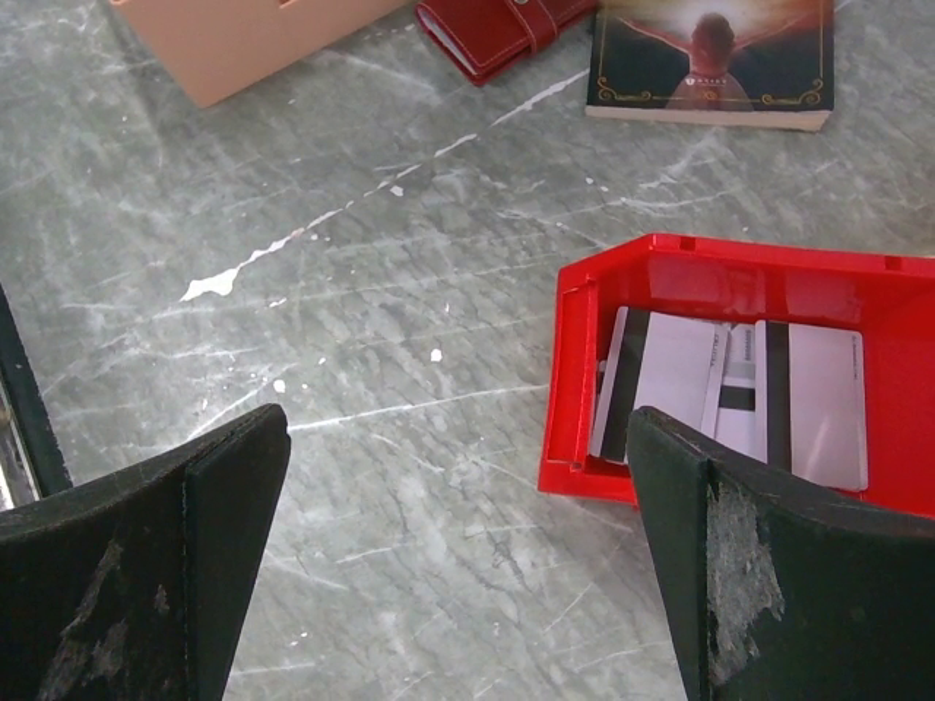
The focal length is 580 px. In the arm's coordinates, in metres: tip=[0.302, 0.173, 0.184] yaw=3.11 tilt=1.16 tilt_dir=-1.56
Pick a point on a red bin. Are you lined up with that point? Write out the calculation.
Red bin: pixel (658, 263)
Where the gripper would land if lowered vertically: (498, 462)
Gap right in the picture ~ 0.079 m
Gap up in the picture ~ 0.088 m
Picture right, in the arm's axes = (cos(yaw), sin(yaw)) = (cos(3.11), sin(3.11)) = (-1.000, 0.032)
Picture up, in the arm's axes = (-sin(yaw), cos(yaw)) = (-0.032, -1.000)
Move = gap right * picture right + gap up * picture up = 0.079 * (-1.000, 0.032) + 0.088 * (-0.032, -1.000) = (-0.082, -0.085) m
New position = tip + move = (0.302, 0.173) + (-0.082, -0.085) = (0.220, 0.088) m
Length of the move = sqrt((-0.082)**2 + (-0.085)**2) = 0.118 m
Lined up (within 0.02 m)? 0.118 >= 0.02, so no
